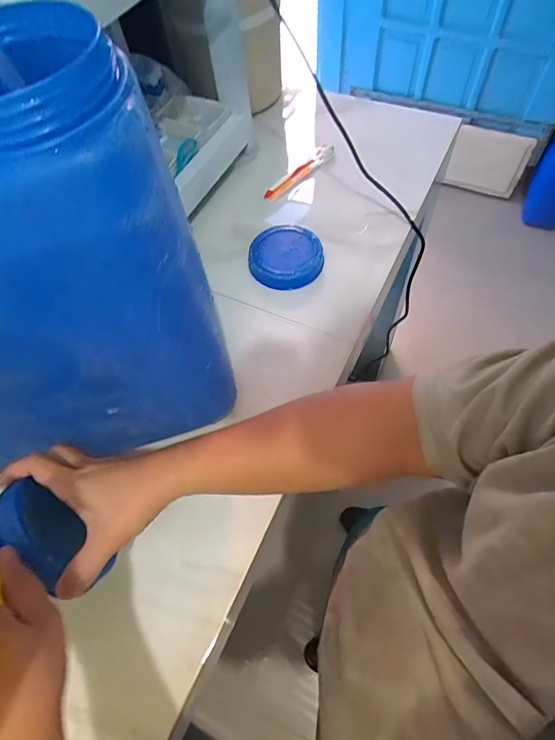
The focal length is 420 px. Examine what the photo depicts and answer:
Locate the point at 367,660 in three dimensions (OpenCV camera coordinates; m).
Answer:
(0.069, 0.224, 0.320)

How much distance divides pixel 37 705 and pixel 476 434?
32.3 centimetres

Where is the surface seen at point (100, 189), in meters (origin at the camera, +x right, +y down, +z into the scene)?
(-0.103, -0.105, 0.242)

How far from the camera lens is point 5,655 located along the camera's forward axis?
0.249 meters

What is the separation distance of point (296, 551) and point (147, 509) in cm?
110.3

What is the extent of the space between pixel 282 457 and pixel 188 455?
0.082 m

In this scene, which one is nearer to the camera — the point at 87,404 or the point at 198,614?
the point at 87,404

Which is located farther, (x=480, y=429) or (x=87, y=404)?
(x=87, y=404)

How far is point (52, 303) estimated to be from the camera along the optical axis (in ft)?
0.925

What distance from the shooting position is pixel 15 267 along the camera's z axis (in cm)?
26.1

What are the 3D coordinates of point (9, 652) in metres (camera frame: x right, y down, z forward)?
(-0.162, 0.171, 0.251)

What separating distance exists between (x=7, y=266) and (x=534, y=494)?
0.333m

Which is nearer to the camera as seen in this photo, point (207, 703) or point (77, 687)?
point (77, 687)

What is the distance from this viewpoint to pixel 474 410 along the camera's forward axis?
28.2cm

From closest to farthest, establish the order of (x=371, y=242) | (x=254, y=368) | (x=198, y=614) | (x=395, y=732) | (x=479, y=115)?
(x=395, y=732)
(x=198, y=614)
(x=254, y=368)
(x=371, y=242)
(x=479, y=115)

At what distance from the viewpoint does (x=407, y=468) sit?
1.178 feet

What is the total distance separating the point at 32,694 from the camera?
9.87 inches

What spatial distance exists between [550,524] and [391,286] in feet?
2.113

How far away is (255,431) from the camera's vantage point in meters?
0.378

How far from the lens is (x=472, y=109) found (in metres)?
1.568

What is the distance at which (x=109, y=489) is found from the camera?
0.353m

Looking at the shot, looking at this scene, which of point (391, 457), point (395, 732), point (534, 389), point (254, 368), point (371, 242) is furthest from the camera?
point (371, 242)

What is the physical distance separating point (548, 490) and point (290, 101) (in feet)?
3.294
